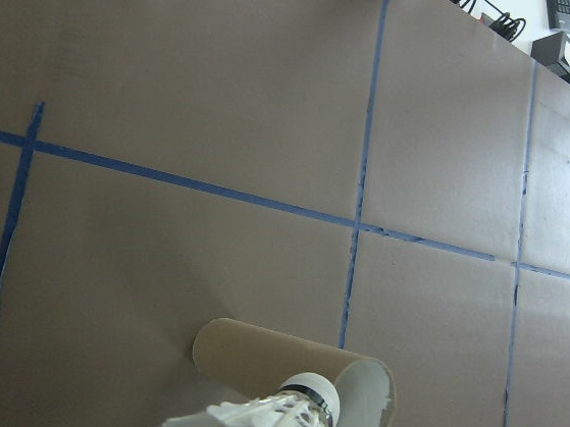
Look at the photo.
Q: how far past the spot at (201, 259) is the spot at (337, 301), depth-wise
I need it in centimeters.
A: 9.7 cm
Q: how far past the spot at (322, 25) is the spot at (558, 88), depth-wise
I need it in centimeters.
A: 31.0 cm
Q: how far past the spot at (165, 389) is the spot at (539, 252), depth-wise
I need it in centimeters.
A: 38.9 cm
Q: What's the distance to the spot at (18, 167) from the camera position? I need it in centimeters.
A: 44.3 cm
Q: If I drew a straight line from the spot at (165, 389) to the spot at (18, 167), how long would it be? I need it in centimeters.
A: 26.2 cm
